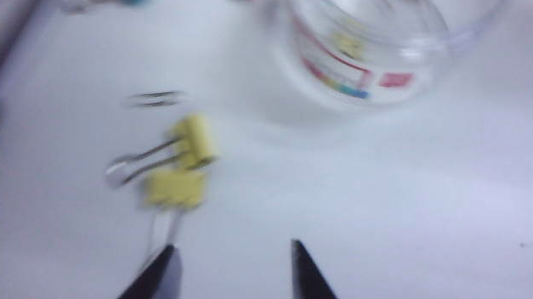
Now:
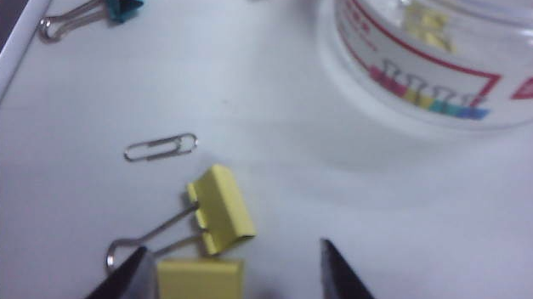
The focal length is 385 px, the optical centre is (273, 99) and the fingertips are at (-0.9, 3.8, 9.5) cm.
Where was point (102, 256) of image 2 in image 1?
[104, 169]
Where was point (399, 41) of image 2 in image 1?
[318, 43]
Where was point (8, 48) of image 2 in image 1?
[37, 15]
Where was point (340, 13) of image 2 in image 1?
[292, 21]
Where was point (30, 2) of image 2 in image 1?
out of view
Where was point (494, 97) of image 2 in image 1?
[368, 83]
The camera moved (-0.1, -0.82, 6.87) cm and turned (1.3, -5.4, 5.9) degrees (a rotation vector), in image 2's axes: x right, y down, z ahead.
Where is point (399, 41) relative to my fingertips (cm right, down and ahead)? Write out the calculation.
Match in image 1: (318, 43)
Lens distortion: small
Corrected for the turn = (318, 43) rotated by (-1.3, 5.4, -5.9) degrees = (349, 45)
Disparity in x = 349 − 399 = -50 px
Pixels from centre = 349 − 273 = 76 px
Depth = (focal length × move right − pixels from centre × move ahead) / disparity = (385 × (-0.1) − 76 × 6.87) / (-50) = (-38.5 − 522.12) / (-50) = -560.62 / (-50) = 11.2 cm
Right of the camera = (x − centre x) × depth / focal length = (399 − 273) × 11.2 / 385 = 3.7 cm
Down from the camera = (y − centre y) × depth / focal length = (41 − 99) × 11.2 / 385 = -1.7 cm
From the fingertips = (right, down, depth) − fingertips = (3.7, -1.7, 11.2) − (-0.9, 3.8, 9.5) = (4.6, -5.5, 1.7) cm
Is that point where the fingertips would close? no
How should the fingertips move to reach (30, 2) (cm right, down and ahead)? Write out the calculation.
Match in image 1: out of view, so can't triangulate
Depth ≈ 18.1 cm
Right of the camera = (x − centre x) × depth / focal length = (30 − 273) × 18.1 / 385 = -11.4 cm
Down from the camera = (y − centre y) × depth / focal length = (2 − 99) × 18.1 / 385 = -4.6 cm
From the fingertips = (right, down, depth) − fingertips = (-11.4, -4.6, 18.1) − (-0.9, 3.8, 9.5) = (-10.5, -8.4, 8.6) cm
Is that point where the fingertips would close? no
